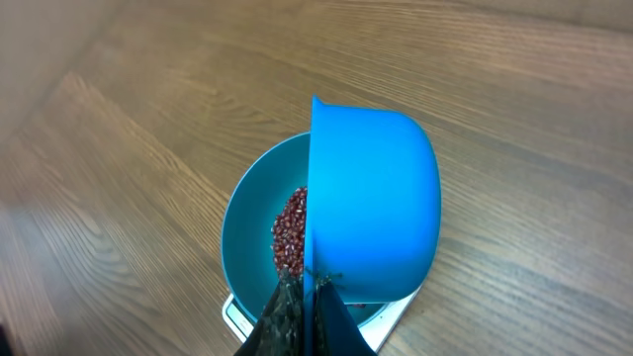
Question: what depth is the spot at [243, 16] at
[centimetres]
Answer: 57.7 cm

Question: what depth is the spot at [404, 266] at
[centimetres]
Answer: 10.4 cm

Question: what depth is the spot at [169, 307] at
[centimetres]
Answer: 39.5 cm

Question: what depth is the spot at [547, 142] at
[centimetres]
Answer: 30.9 cm

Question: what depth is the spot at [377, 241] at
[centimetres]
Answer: 10.1 cm

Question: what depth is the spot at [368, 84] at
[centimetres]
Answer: 41.6 cm

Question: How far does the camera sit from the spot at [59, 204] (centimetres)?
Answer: 56.1 cm

